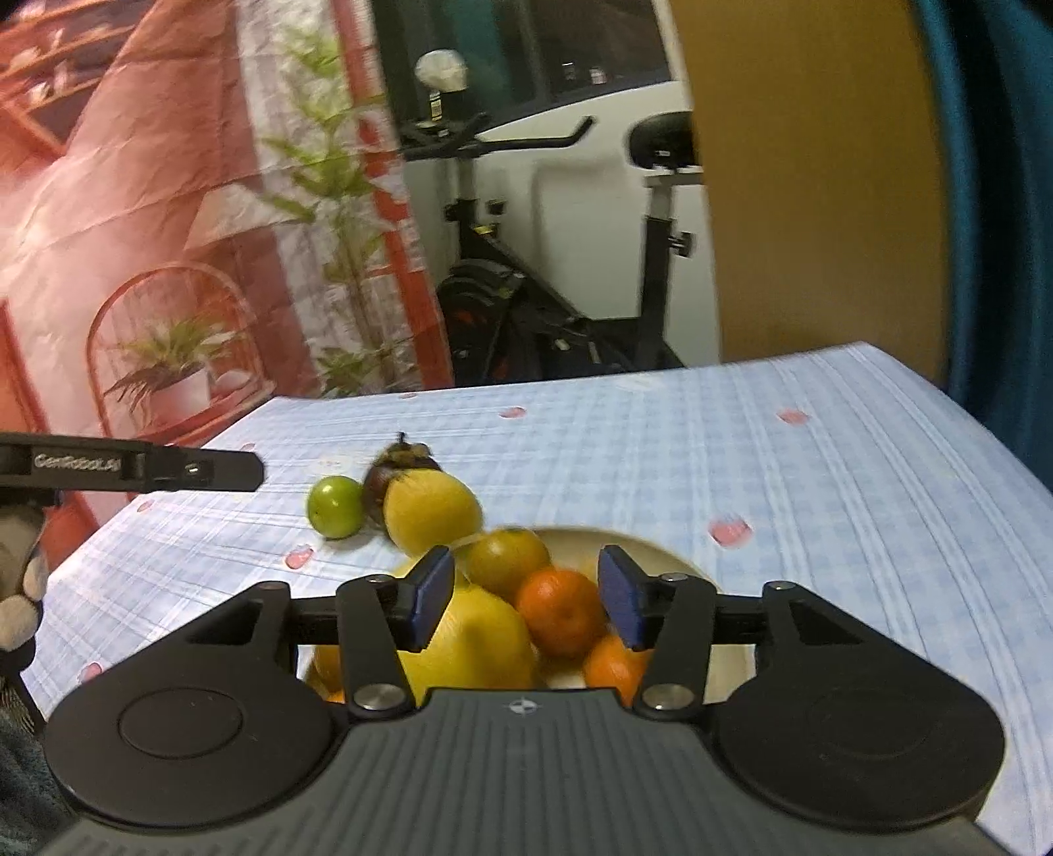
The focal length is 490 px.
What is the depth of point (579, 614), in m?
0.191
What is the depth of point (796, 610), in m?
0.076
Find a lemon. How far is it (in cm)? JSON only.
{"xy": [429, 509], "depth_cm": 25.9}
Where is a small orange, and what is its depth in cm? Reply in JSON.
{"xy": [557, 602], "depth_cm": 19.3}
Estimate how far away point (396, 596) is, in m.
0.094
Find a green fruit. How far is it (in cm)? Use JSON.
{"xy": [334, 500], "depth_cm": 31.4}
